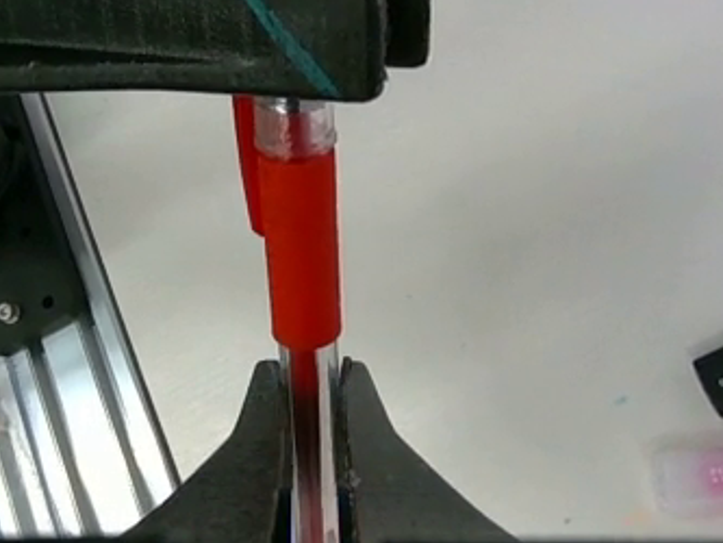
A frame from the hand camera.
Q1. If I'm looking through this camera, how far away is the point at <11, 207>?
A. 0.12m B. 0.23m C. 0.42m
A1. C

Q2. I want to know how far the point at <346, 418> is from the camera.
A. 0.12m B. 0.22m
A2. A

Q3. Which one's nearer, the point at <402, 177> or the point at <163, 53>?
A. the point at <163, 53> B. the point at <402, 177>
A3. A

Q4. What's the z-distance of the point at <669, 40> from the camera?
A. 0.58m B. 0.23m C. 0.36m D. 0.15m
A4. C

